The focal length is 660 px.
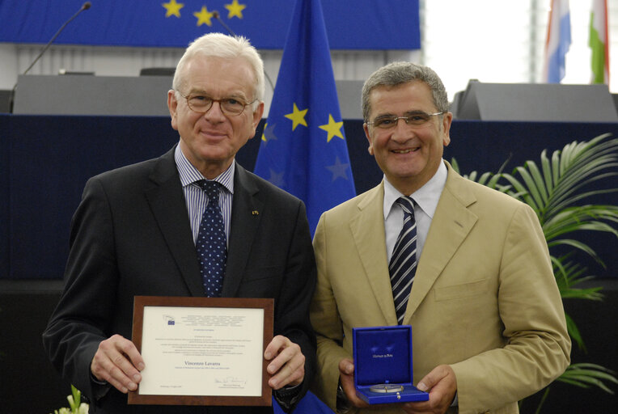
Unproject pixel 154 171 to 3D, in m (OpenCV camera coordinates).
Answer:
(-0.41, -0.10, 1.76)

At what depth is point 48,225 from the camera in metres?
3.95

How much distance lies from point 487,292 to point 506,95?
388 cm

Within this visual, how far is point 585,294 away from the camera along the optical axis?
3.09 metres

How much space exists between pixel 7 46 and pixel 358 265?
28.2ft

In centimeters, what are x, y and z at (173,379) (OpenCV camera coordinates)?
(-31, 39, 149)

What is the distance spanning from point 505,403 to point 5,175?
10.7ft

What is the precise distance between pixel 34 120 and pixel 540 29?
7.68 m

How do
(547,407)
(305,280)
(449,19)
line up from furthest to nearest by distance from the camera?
(449,19), (547,407), (305,280)

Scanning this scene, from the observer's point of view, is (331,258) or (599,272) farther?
(599,272)

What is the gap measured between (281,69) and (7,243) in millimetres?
2122

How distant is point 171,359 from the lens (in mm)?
1495

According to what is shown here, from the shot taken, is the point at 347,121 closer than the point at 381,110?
No

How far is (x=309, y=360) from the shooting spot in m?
1.72

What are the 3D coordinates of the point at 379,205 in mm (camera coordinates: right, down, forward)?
(209, -4, 1935)

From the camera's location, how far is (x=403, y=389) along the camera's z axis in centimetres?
159

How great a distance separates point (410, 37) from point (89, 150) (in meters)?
5.26

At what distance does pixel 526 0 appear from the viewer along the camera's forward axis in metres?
9.39

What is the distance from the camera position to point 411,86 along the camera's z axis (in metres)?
1.83

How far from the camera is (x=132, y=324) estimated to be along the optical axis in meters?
1.62

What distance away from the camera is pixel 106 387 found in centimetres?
156

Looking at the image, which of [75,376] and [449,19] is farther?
[449,19]

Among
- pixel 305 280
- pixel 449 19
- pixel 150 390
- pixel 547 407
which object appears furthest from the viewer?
pixel 449 19
